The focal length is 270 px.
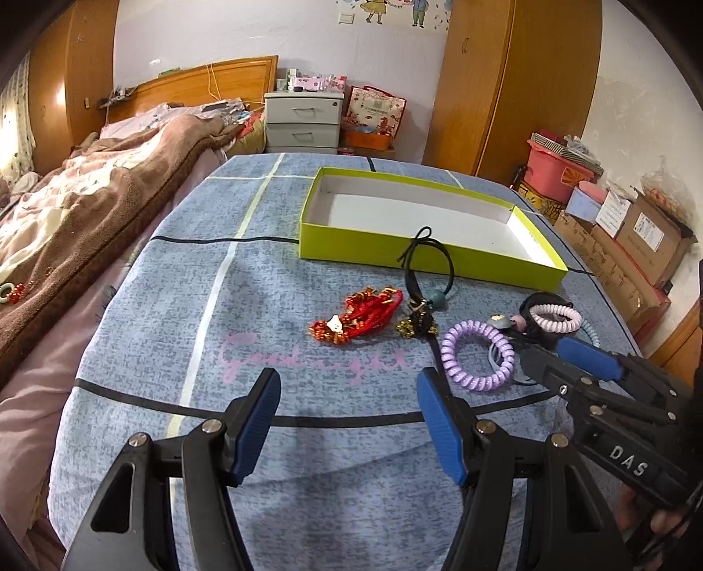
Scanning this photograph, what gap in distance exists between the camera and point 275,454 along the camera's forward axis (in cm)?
11.5

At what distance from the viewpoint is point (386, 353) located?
170 mm

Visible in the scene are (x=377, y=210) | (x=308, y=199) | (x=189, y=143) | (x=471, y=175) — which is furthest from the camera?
(x=471, y=175)

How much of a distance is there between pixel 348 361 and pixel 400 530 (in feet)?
0.341

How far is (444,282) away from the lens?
8.75 inches

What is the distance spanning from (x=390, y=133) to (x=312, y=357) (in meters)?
1.712

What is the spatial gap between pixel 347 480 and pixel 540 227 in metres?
0.459

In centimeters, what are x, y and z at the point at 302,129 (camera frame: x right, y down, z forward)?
(-22.8, -88.2, 116.0)

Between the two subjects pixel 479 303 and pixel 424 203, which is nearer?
pixel 479 303

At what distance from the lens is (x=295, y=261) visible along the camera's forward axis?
0.726ft

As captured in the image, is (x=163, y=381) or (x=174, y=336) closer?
(x=163, y=381)

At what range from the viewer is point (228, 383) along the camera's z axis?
140 mm

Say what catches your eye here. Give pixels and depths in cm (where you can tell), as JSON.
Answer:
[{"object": "empty lime-green box", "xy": [422, 257], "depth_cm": 21.7}, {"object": "red beaded bracelet", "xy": [356, 321]}, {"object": "grey nightstand", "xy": [303, 121], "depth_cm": 112.4}, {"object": "wardrobe", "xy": [505, 88]}, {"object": "pink coil tie", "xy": [555, 317]}, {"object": "brown blanket", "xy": [88, 207]}]

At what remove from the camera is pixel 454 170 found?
3.884ft

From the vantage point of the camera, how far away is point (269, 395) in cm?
10.1

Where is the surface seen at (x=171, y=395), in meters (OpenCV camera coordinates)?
(-0.104, 0.054, 0.128)

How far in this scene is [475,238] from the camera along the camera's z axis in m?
0.286

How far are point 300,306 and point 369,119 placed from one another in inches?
64.80
